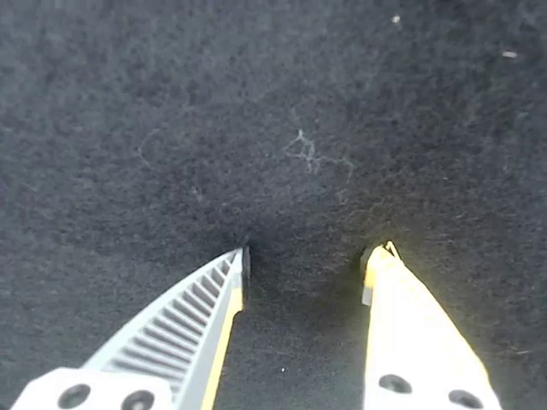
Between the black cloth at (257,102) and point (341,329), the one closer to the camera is the black cloth at (257,102).
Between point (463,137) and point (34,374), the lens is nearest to point (463,137).
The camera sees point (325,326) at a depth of 0.133 metres.
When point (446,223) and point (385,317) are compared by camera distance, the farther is point (446,223).
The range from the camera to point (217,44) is 0.082 metres.
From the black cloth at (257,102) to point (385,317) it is 0.055 metres.
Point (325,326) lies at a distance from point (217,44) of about 0.097 metres.
